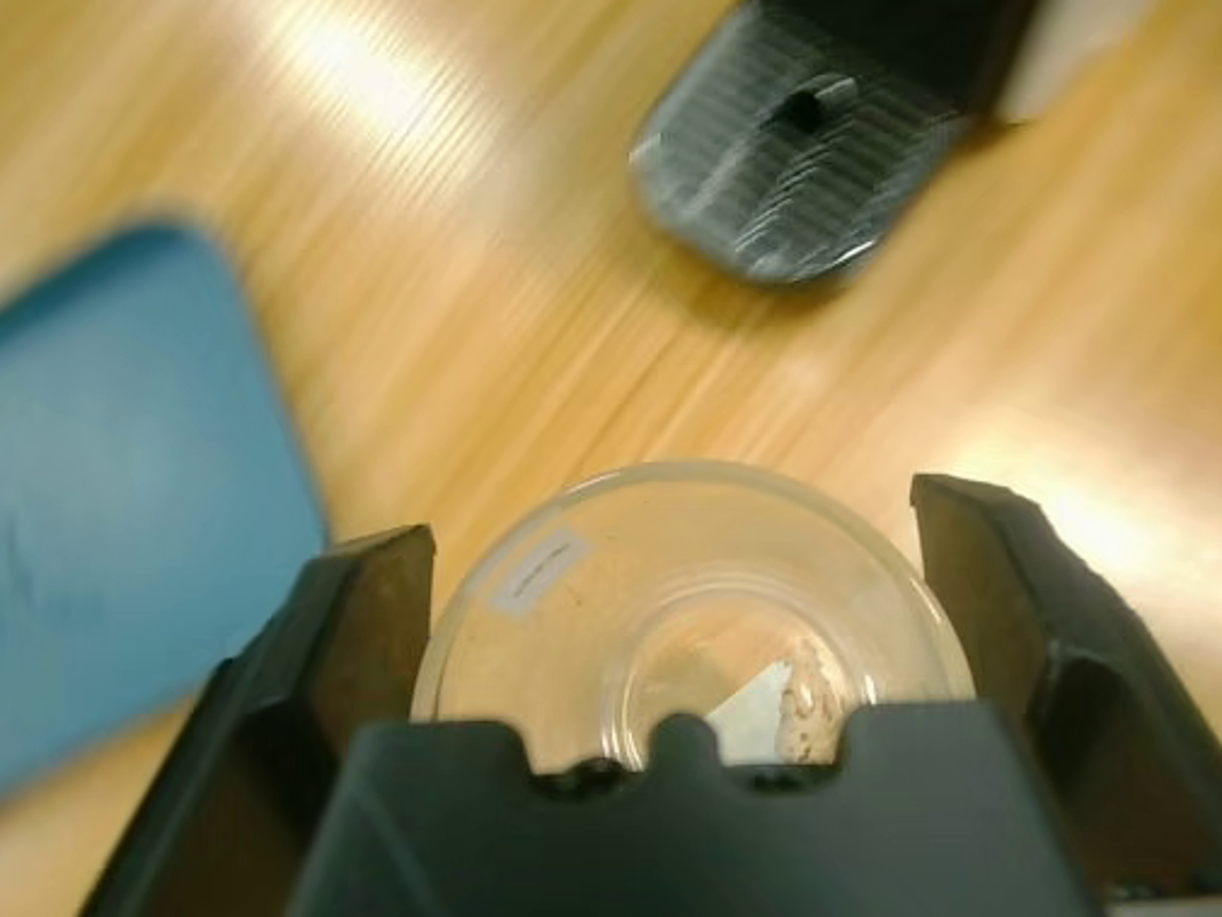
the on-screen vertical direction for getting the blue tray at pixel <102, 506> to the perforated metal drip grille at pixel <790, 146> is up
Carrying the perforated metal drip grille at pixel <790, 146> to the blue tray at pixel <102, 506> means a horizontal move to the left in the frame.
